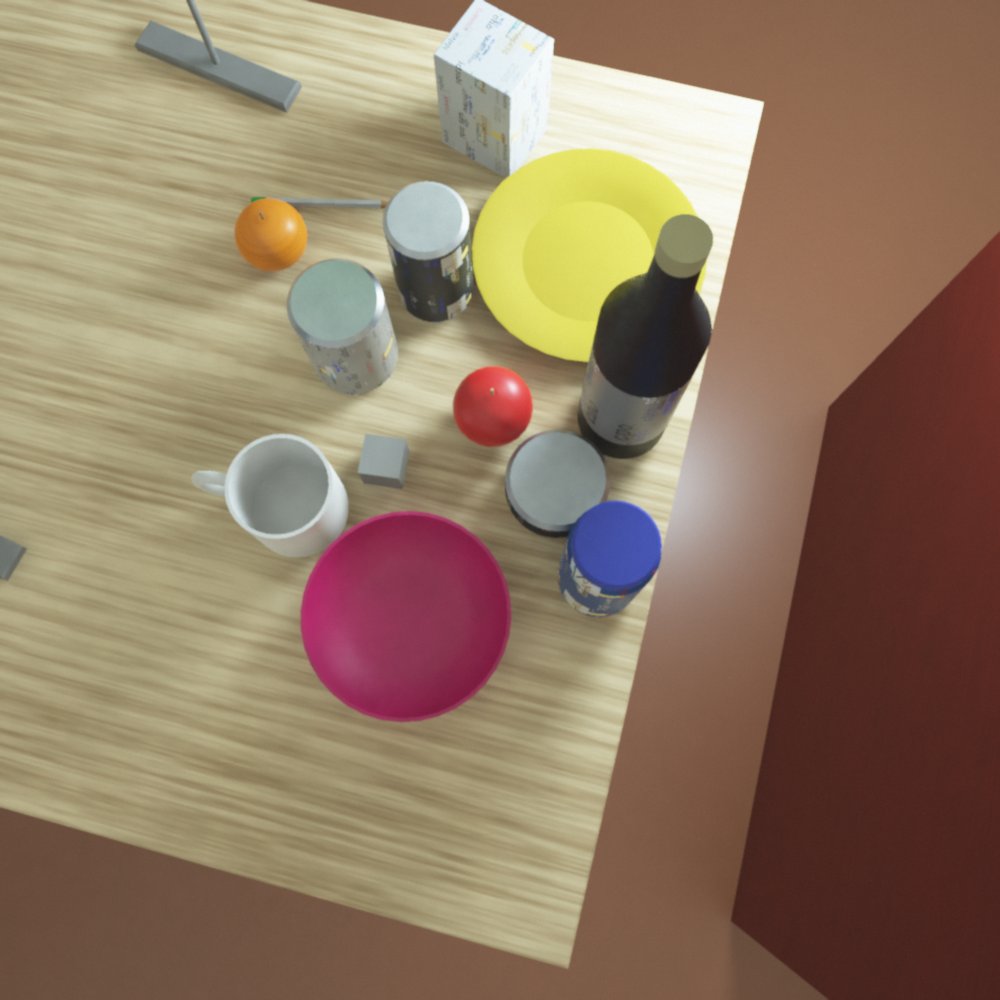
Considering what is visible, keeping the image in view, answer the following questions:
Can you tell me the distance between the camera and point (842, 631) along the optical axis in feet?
3.88

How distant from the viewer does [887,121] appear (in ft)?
5.45

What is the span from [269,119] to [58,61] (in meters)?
0.21

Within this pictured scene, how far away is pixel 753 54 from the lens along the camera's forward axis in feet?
5.55

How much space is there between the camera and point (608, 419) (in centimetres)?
73.2

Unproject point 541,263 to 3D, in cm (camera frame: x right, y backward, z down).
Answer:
(3.7, -85.2, -20.9)

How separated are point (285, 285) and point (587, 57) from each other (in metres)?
1.08

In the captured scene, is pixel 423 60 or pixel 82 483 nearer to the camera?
pixel 82 483

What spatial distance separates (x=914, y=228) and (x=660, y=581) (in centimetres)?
74.5

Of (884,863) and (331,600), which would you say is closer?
(331,600)

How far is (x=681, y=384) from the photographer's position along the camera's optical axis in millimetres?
660

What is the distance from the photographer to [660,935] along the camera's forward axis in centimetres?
134.8

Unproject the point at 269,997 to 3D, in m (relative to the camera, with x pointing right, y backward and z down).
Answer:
(-0.319, -1.331, 0.688)

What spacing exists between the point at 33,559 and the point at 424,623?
328 mm

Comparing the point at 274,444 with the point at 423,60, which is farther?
the point at 423,60

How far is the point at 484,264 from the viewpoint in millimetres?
838

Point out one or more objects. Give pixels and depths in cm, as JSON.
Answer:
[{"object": "can", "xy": [343, 325], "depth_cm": 72.4}, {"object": "mug", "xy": [282, 494], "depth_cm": 80.2}]

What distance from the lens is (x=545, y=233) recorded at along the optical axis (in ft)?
2.82
